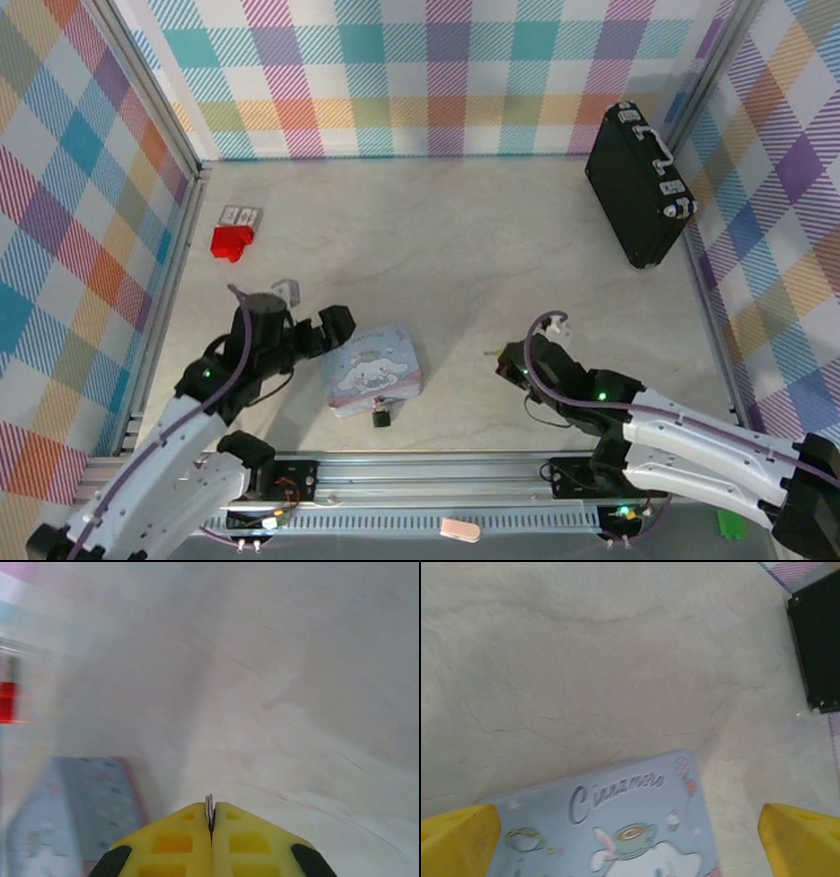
Need depth of the surface at (225, 851) from the camera.
(A) 4.0 cm
(B) 6.2 cm
B
If I'm looking through this camera, how far away is the surface at (303, 778)?
(A) 16.6 cm
(B) 67.0 cm
(C) 33.3 cm
A
Would the surface at (234, 613) be farther from the viewpoint than the surface at (410, 734)?
(A) Yes
(B) No
A
How far from the camera would you say the surface at (274, 585) is?
(A) 116.6 cm
(B) 18.8 cm
(C) 63.5 cm
(D) 34.6 cm
B
